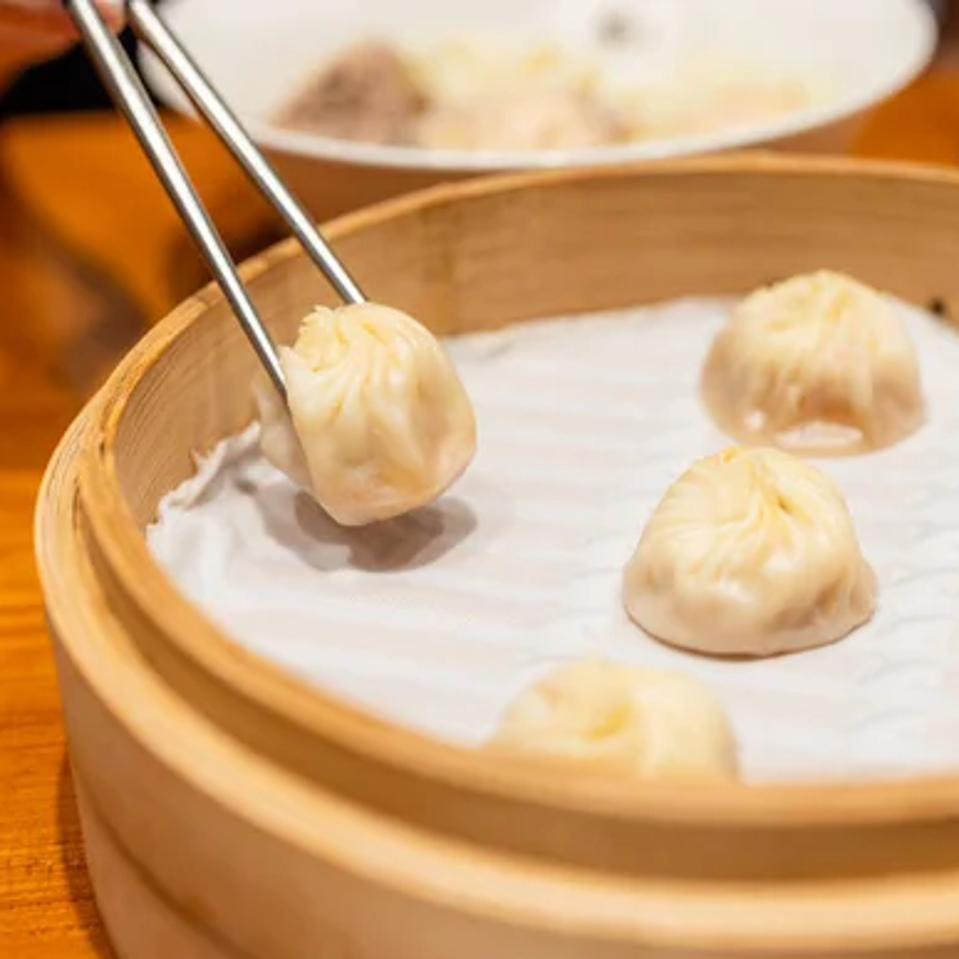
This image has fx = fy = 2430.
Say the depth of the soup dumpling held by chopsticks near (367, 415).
451 mm

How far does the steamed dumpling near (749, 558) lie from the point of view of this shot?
448 mm

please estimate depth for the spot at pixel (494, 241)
525 mm

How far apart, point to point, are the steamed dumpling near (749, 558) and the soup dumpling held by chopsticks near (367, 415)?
75 mm

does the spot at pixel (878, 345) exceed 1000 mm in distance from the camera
No

